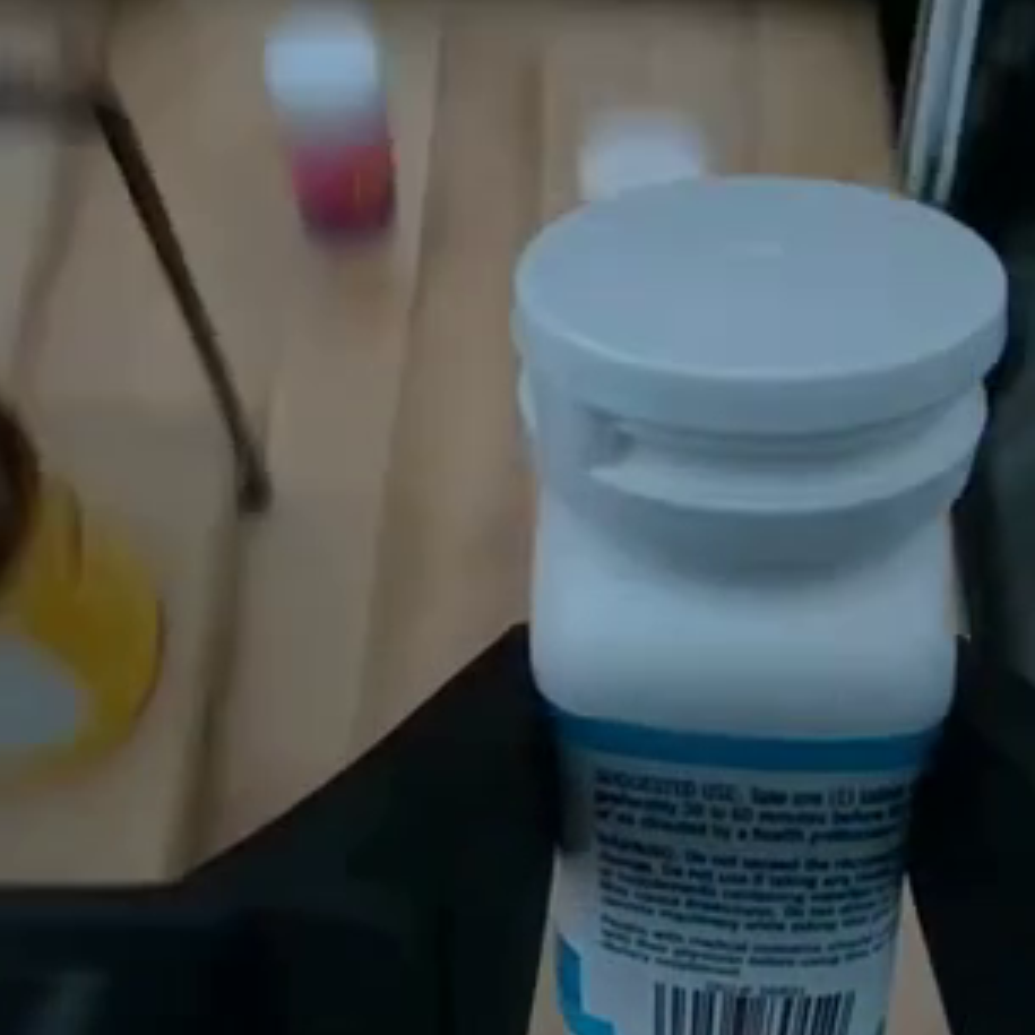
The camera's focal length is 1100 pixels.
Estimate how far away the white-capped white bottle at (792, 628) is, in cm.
8.8
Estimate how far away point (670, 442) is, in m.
0.078
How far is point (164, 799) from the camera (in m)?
0.291
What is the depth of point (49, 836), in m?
0.283
